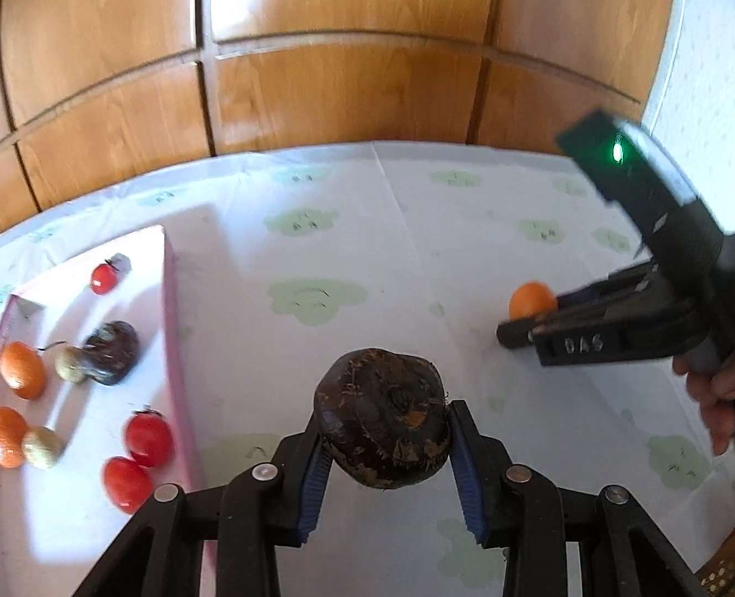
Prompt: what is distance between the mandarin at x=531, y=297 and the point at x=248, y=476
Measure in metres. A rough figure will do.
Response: 0.19 m or so.

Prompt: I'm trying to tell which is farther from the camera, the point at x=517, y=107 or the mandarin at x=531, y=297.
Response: The point at x=517, y=107, I'd say.

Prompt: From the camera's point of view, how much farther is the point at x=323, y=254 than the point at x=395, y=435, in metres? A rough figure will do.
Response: About 0.18 m further away.

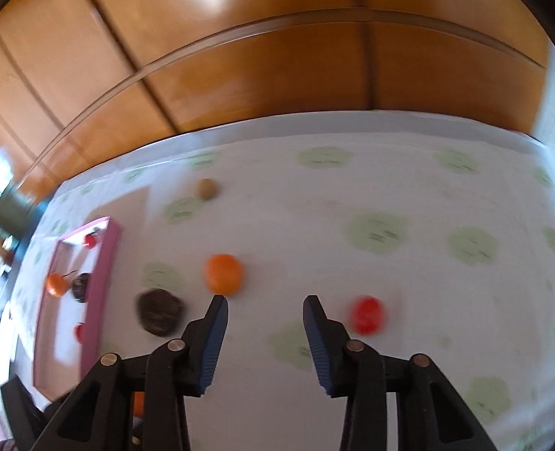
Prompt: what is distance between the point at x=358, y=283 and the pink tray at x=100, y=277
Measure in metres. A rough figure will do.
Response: 0.31 m or so.

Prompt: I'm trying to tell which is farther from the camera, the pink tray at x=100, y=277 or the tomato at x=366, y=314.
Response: The pink tray, I'd say.

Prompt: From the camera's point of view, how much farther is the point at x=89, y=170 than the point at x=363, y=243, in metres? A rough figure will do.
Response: About 0.31 m further away.

